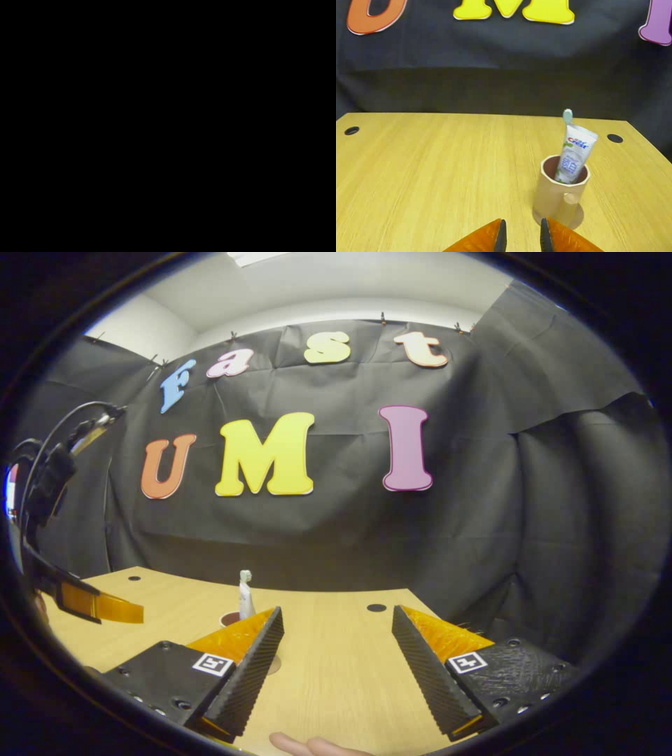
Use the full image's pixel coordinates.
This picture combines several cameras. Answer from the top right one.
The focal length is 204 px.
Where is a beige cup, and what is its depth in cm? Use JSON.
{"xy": [558, 196], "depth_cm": 25.9}
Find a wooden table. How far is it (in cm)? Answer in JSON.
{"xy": [401, 180], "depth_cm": 32.9}
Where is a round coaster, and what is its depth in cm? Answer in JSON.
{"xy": [575, 221], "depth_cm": 29.6}
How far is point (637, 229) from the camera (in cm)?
27.8
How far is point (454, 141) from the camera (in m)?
0.458
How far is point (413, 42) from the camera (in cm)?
43.7
